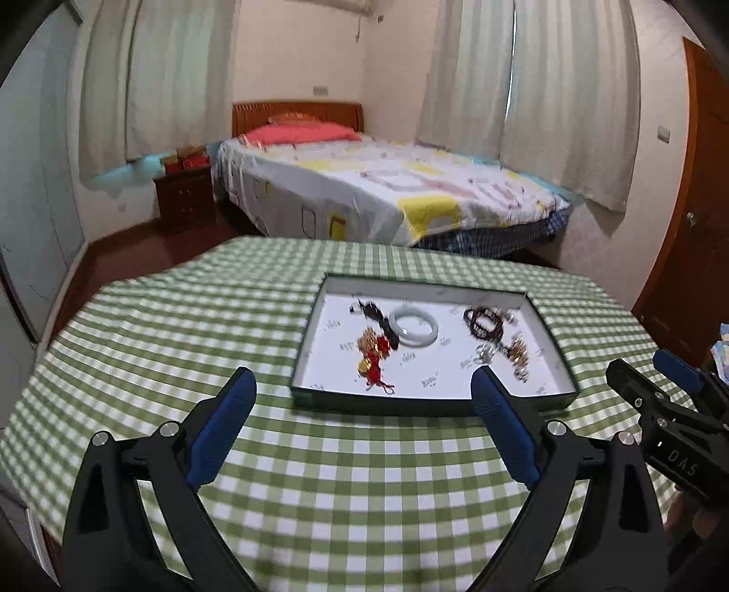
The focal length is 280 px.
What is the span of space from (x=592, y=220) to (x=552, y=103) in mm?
761

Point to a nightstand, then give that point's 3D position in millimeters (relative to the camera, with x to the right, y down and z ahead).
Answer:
[185,198], at (-1321, -704, 1679)

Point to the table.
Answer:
[182,319]

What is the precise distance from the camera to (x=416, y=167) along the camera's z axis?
111.3 cm

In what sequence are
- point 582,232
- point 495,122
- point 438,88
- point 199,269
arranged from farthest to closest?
point 438,88 > point 495,122 > point 582,232 > point 199,269

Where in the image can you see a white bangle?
(413, 324)

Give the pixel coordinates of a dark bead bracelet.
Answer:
(485,321)

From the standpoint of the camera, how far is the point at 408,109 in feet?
6.889

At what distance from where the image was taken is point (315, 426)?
249 millimetres

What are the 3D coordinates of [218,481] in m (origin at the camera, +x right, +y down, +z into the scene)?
(-0.130, 0.167, 0.184)

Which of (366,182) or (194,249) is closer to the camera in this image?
(366,182)

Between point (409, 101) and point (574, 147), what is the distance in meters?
1.512

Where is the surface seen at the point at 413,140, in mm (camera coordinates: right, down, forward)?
(429, -1368, 2203)

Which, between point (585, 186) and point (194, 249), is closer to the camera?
point (585, 186)

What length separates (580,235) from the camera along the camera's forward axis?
53.66 inches

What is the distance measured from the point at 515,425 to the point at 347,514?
0.186m

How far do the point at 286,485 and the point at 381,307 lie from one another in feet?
0.907

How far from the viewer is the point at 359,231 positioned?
2.408 ft

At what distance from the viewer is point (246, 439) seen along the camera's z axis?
227mm

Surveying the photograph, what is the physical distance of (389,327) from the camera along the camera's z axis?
1.193ft

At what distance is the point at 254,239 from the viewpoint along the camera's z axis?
0.622m

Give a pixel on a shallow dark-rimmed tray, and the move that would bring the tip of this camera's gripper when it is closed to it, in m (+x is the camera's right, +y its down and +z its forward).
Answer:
(428, 403), offset (0.061, 0.069, 0.117)

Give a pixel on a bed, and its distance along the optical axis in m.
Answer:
[387, 196], 0.660 m
